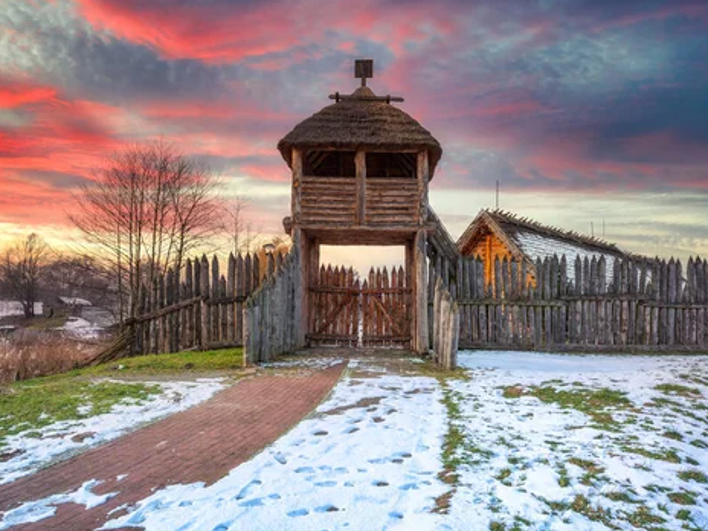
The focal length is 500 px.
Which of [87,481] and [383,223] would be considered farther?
[383,223]

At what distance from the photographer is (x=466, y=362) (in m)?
11.8

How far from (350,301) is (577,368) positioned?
6969 millimetres

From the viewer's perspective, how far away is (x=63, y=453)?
5485mm

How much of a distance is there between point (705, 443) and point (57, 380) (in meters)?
11.8

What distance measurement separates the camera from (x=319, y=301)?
15767 mm

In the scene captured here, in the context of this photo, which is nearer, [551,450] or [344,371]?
[551,450]

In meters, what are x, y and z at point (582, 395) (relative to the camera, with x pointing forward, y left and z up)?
(7.82, -3.65, -2.09)

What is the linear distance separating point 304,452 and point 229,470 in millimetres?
785

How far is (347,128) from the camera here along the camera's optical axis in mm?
14267

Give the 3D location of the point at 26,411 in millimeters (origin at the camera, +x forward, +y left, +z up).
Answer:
(7307, 4480, -2005)

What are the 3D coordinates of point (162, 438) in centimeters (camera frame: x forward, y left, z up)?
(593, 217, -197)

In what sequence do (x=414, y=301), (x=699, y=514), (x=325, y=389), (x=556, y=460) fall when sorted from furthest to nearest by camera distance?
(x=414, y=301) > (x=325, y=389) > (x=556, y=460) > (x=699, y=514)

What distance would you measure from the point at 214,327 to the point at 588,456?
10863 mm

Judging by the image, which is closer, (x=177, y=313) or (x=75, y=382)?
(x=75, y=382)

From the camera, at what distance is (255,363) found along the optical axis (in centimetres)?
1124

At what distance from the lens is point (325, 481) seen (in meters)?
4.49

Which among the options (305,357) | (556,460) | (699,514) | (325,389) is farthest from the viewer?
(305,357)

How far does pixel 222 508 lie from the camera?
394 cm

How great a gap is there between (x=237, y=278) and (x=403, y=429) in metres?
8.88

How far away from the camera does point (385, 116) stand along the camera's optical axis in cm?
1474

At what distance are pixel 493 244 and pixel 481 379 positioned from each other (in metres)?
13.6

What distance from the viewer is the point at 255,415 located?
688 centimetres
